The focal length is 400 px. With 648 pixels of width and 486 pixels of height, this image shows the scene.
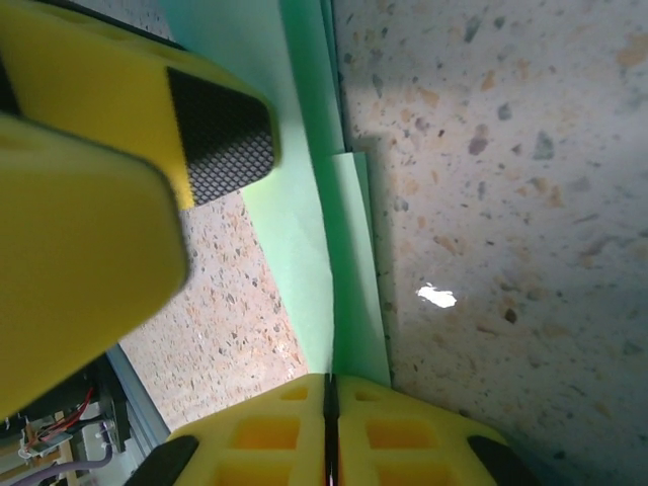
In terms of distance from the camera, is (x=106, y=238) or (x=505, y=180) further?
(x=505, y=180)

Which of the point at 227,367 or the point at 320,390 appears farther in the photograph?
the point at 227,367

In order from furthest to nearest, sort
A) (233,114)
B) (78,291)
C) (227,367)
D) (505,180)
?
(227,367) → (233,114) → (505,180) → (78,291)

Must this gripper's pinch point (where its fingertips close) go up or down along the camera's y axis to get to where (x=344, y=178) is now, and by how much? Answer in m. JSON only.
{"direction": "up", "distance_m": 0.048}

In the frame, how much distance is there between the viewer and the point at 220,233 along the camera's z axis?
13.8cm

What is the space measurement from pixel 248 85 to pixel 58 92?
36 millimetres

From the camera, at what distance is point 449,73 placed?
0.207 feet

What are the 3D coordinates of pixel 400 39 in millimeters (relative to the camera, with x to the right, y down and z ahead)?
(13, -36, 69)

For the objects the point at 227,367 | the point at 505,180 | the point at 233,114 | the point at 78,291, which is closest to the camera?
the point at 78,291

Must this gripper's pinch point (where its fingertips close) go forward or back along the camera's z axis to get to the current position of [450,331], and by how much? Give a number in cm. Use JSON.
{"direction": "back", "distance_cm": 2.1}

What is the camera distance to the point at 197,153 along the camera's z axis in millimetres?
82

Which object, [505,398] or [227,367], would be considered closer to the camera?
[505,398]

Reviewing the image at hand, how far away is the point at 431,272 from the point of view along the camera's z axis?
72mm

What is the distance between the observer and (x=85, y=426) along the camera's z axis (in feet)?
1.37

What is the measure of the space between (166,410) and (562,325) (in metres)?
0.24

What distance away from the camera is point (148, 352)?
24.8 cm

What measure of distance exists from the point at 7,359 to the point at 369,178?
6.3 cm

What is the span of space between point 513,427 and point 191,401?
171 millimetres

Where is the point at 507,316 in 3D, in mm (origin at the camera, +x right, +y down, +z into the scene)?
(29, 11, 63)

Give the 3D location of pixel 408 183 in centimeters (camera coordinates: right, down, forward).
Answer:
(1.5, -1.2, 7.3)

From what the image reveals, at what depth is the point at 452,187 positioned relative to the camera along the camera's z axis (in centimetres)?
6.6

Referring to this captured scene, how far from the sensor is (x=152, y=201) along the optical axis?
1.50 inches

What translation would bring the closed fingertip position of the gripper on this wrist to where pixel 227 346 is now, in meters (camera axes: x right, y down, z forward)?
(-0.039, 0.003, 0.058)

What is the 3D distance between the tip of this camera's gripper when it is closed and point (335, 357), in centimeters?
0.9

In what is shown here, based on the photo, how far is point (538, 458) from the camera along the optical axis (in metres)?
0.06

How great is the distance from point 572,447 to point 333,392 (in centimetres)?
4.0
